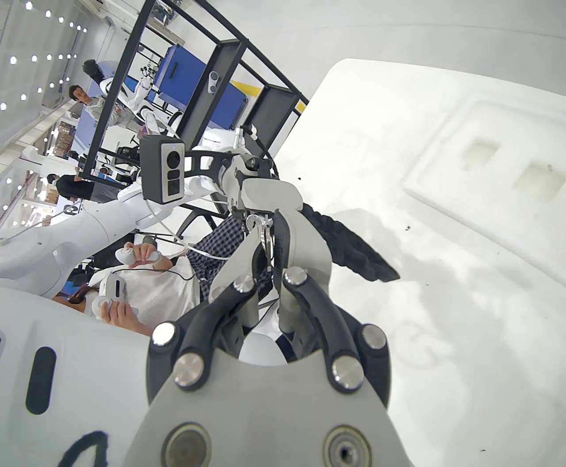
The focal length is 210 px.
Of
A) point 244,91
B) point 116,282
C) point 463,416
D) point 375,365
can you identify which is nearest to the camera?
point 375,365

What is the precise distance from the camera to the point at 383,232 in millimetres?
428

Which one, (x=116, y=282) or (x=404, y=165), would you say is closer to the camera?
(x=404, y=165)

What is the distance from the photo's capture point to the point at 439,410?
29.9 cm

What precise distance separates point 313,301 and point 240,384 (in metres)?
0.04

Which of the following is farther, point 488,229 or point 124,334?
point 124,334

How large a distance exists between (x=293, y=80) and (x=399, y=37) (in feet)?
2.77

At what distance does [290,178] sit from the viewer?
64.8 cm

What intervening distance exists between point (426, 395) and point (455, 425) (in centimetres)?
5.4

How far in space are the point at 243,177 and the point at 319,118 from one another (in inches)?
19.46

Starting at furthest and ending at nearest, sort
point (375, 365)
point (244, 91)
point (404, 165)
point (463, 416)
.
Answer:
point (244, 91), point (404, 165), point (463, 416), point (375, 365)

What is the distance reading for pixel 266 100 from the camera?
1226 mm

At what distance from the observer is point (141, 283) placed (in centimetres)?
80.8

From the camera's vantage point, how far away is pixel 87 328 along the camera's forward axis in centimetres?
28.9

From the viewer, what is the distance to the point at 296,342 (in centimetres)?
8.9

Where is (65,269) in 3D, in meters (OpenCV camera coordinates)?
(-0.384, 0.083, 0.364)

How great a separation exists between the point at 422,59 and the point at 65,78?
264.65 inches

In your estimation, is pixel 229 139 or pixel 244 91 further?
pixel 244 91

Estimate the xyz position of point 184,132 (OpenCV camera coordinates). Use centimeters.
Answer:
(-48.2, -48.0, 109.3)

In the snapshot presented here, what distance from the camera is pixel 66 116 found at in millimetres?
4271

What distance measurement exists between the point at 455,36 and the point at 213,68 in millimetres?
1244

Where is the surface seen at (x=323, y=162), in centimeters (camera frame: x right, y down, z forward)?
(13.0, -16.6, 57.1)

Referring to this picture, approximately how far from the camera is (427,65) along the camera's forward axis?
1.02 metres
